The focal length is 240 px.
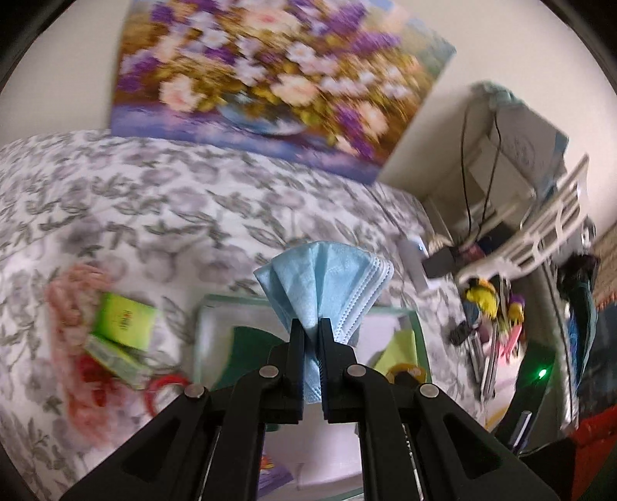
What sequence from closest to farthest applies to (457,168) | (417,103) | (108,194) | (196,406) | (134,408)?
1. (196,406)
2. (134,408)
3. (108,194)
4. (417,103)
5. (457,168)

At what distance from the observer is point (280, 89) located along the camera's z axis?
1.054ft

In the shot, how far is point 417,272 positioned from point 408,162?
1.033ft

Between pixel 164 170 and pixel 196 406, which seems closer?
pixel 196 406

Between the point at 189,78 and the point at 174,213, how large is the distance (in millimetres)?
246

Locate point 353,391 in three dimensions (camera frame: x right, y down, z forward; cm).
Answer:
(1.6, 4.4, 7.4)

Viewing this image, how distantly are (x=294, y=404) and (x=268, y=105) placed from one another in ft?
1.412

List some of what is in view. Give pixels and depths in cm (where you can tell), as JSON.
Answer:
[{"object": "light blue face mask", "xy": [328, 281], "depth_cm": 13.4}, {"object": "white basket", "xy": [540, 235]}, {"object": "flower painting", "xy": [269, 77], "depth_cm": 30.1}]

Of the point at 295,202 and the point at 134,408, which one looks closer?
the point at 134,408

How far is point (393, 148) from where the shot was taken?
437 millimetres

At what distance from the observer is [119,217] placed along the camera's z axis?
0.784ft

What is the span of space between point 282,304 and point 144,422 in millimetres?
194

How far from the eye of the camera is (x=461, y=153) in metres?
0.500

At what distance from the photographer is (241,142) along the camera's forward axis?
38.9 centimetres

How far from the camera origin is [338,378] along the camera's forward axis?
0.262ft

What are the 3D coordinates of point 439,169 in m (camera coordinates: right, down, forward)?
(0.373, -0.271, 0.558)

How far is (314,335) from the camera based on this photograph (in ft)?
0.394

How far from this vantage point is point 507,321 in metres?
0.461
